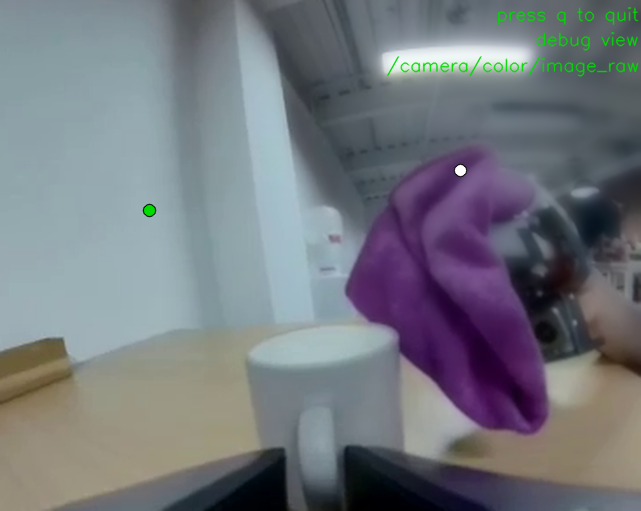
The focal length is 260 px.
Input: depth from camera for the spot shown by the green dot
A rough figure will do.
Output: Maybe 794 mm.
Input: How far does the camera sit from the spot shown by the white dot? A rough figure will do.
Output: Looks like 125 mm.
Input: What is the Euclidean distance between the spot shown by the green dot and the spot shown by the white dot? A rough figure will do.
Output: I'd say 927 mm.
